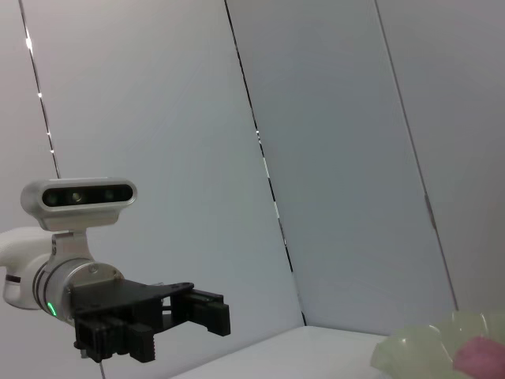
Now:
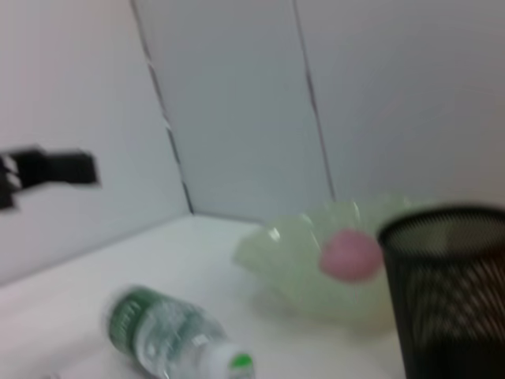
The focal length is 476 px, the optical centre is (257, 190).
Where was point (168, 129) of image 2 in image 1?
[285, 245]
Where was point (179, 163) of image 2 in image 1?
[295, 275]
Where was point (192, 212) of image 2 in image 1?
[306, 324]
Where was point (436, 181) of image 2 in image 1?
out of view
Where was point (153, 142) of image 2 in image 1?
[272, 256]
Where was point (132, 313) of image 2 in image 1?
out of view
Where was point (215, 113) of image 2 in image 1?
[332, 229]
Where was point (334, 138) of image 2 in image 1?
[454, 252]
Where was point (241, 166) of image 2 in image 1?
[359, 279]
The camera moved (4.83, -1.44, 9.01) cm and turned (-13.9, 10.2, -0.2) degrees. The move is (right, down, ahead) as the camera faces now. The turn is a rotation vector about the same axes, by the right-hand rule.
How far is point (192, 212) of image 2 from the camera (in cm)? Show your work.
In image 1: (306, 324)
Lens distortion: small
With the camera's turn undone = (306, 324) rotated by (13.9, -10.2, 0.2) degrees = (220, 205)
Shift in x = 220 - 192 = 28 px
Pixels from centre = 220 - 257 = -37 px
Depth = (focal length * move right - pixels from centre * move ahead) / shift = (476 * 4.83 - (-37) * 9.01) / 28 = (2299.08 - (-333.37)) / 28 = 2632.45 / 28 = 94.0 cm
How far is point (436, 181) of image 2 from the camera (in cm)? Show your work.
In image 1: out of view, so can't triangulate
Depth ≈ 49.3 cm
